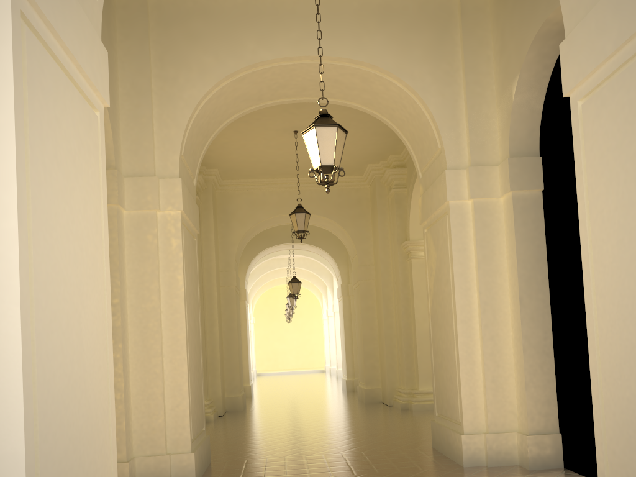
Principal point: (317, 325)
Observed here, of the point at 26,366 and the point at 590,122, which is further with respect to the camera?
the point at 590,122

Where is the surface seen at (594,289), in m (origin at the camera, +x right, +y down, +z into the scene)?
(2.10, -0.28, 4.14)

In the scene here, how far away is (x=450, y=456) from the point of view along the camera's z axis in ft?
25.4

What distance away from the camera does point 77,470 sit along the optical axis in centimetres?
319

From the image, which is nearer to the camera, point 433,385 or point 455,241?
point 455,241

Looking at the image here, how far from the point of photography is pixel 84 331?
3.43m

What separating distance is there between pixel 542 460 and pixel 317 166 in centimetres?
455

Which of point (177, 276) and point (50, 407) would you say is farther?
point (177, 276)

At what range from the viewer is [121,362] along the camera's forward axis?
661 cm

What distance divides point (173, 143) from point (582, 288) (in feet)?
17.7

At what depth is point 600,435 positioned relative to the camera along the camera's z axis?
162 inches

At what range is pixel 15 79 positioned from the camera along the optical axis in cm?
266

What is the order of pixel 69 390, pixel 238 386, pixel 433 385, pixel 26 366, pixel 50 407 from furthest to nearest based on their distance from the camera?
pixel 238 386, pixel 433 385, pixel 69 390, pixel 50 407, pixel 26 366

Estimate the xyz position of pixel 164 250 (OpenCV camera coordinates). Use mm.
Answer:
(-2007, -975, 7103)

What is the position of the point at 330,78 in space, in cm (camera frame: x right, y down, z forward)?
(18, -362, 797)

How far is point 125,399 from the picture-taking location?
21.8 ft

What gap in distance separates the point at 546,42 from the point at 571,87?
266 cm

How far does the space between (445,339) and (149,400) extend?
4174 mm

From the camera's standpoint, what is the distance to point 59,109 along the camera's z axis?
320 centimetres

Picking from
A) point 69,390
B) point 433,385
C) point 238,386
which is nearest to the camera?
point 69,390

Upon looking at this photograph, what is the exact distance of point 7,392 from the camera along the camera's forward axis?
257 centimetres

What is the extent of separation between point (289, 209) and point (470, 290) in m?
9.39

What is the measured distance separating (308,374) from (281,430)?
2397cm
